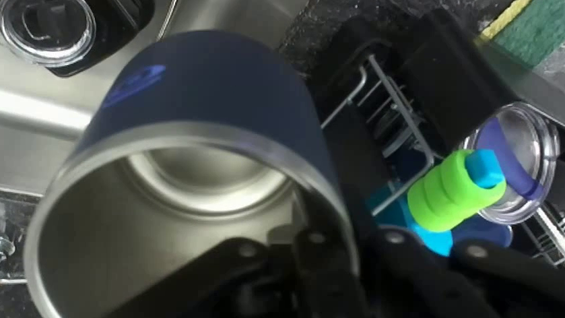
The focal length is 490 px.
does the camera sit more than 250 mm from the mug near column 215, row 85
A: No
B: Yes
A
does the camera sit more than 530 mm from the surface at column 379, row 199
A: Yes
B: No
B
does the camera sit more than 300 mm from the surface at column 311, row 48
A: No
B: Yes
B
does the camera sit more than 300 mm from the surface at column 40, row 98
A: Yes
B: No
A
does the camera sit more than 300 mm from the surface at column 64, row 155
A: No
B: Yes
B
